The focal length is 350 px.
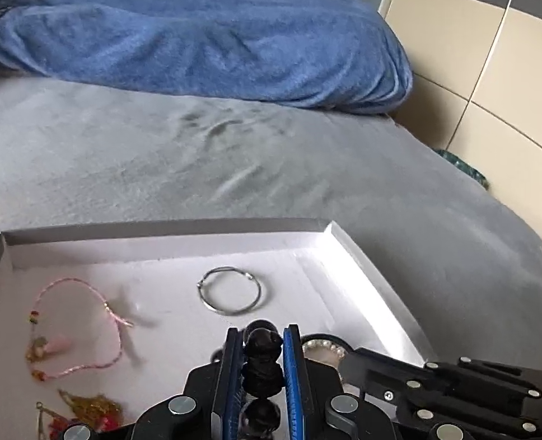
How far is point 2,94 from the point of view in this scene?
0.508 m

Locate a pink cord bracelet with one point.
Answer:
(80,327)

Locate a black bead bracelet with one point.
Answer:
(262, 378)

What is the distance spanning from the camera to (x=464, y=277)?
39.0 centimetres

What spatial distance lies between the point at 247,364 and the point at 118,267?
18.4 centimetres

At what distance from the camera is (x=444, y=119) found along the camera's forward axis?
1.430 meters

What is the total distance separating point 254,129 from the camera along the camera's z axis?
0.615 meters

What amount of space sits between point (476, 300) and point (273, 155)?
1.165 feet

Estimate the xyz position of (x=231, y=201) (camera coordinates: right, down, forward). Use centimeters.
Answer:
(-4.5, -2.1, 39.0)

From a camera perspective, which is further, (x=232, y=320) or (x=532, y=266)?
(x=532, y=266)

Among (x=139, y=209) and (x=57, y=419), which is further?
(x=139, y=209)

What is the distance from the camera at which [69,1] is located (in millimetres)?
755

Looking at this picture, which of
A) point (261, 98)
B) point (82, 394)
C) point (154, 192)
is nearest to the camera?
point (82, 394)

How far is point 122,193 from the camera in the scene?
1.130ft

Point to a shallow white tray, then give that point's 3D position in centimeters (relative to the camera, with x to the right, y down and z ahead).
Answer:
(164,243), at (-8.4, 1.8, 26.4)

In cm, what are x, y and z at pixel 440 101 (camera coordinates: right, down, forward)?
(80.3, -58.4, 144.0)

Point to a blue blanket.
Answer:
[181,36]

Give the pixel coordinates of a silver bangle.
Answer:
(230,289)

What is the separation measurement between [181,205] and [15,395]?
0.824 feet

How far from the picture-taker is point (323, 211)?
429 millimetres

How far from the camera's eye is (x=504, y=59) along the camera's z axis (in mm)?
1092

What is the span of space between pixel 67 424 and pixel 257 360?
0.126m
